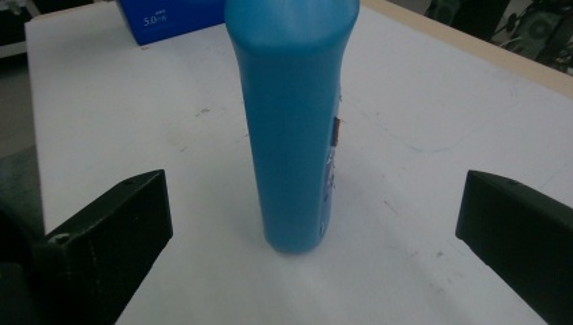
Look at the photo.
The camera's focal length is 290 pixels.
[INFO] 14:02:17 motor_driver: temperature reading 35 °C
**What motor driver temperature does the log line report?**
35 °C

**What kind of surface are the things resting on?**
They are on a white tabletop with scuffs and marks.

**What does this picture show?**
A blue bottle-shaped container stands on a scuffed white tabletop between two dark gripper fingers, with part of a blue box behind it.

**How far away from the viewer does the bottle @ x=293, y=127 sit? Answer in m.**
0.122 m.

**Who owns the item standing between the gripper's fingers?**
I can't tell from the photo who owns it.

